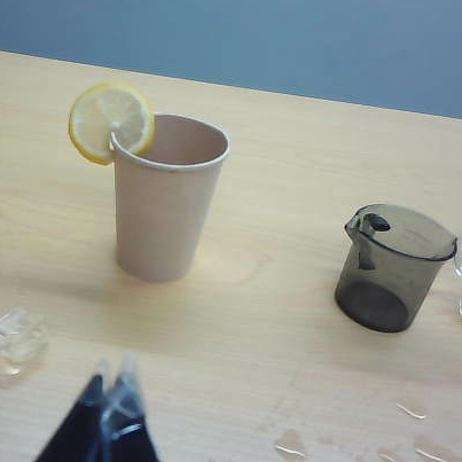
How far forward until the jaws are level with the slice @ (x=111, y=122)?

roughly 231 millimetres

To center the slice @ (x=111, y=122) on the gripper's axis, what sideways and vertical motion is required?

22 millimetres left / 38 millimetres down

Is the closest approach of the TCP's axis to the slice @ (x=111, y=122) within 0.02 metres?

no

